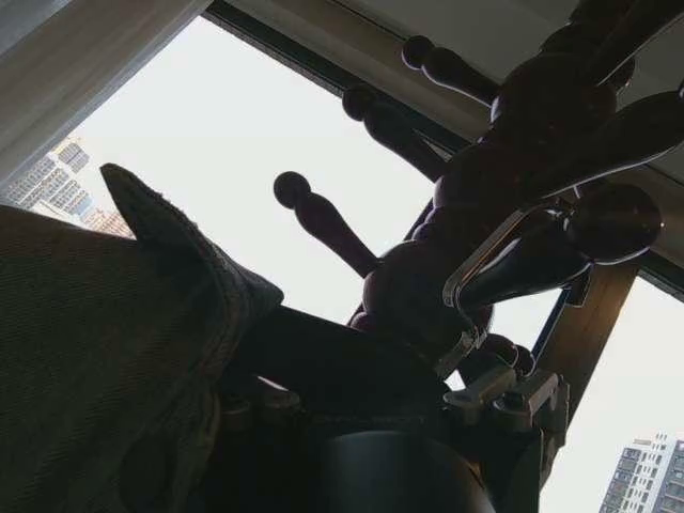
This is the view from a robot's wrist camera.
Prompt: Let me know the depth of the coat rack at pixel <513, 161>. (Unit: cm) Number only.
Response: 28.8

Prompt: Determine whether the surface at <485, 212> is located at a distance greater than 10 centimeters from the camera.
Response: Yes.

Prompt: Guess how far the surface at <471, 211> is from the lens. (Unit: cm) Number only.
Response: 28.0

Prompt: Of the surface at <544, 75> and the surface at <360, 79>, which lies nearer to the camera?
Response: surface at <544, 75>

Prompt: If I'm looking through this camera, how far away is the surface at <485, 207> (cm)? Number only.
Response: 27.7

